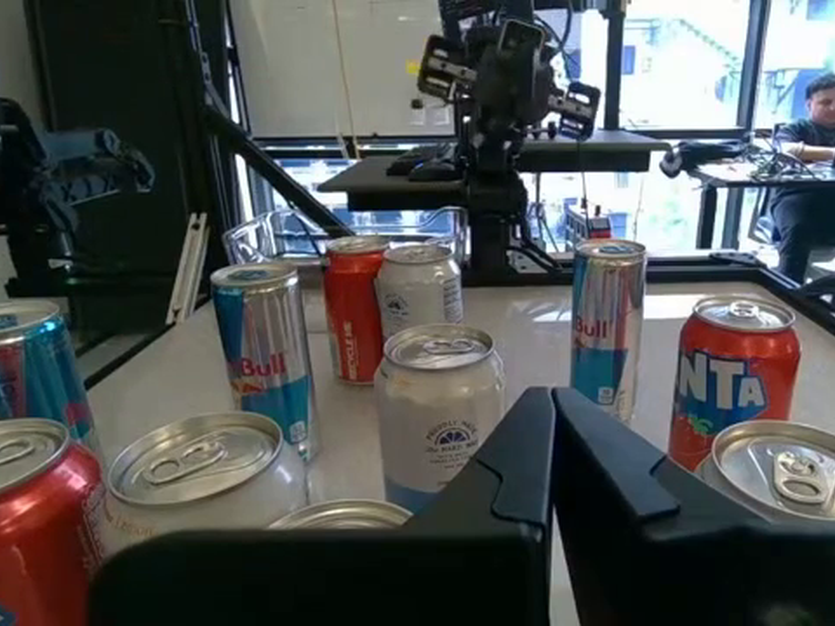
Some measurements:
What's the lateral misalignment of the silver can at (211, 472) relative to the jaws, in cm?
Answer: Left 10.8 cm.
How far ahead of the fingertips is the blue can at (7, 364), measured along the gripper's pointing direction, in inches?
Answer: 6.1 in.
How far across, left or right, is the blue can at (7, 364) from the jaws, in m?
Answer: Left 0.258 m.
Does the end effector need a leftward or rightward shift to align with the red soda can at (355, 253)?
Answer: Left.
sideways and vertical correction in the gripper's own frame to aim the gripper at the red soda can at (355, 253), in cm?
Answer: Left 12.8 cm, down 5.7 cm.
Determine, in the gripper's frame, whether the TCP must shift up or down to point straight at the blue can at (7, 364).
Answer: Down.
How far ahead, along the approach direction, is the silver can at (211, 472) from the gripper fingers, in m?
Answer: 0.061 m.
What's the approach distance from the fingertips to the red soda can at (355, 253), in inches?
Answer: 13.5 in.
